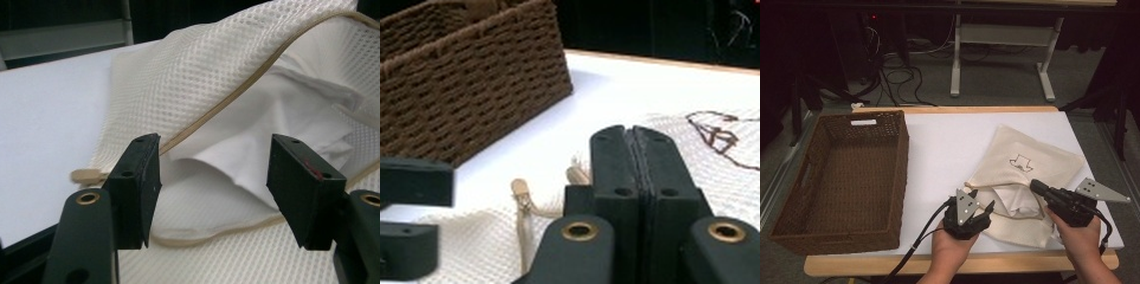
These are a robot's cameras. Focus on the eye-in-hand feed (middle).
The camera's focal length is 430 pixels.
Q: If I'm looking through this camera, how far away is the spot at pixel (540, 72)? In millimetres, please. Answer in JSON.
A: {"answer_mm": 503}
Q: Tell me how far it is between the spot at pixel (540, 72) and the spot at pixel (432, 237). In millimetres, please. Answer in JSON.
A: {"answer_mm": 353}
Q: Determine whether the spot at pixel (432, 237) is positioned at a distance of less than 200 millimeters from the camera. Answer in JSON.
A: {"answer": true}
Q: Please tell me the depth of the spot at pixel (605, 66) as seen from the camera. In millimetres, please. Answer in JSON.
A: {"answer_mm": 597}
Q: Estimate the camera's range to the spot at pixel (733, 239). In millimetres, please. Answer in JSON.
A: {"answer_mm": 69}
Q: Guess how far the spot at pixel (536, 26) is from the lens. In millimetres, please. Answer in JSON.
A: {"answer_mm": 486}
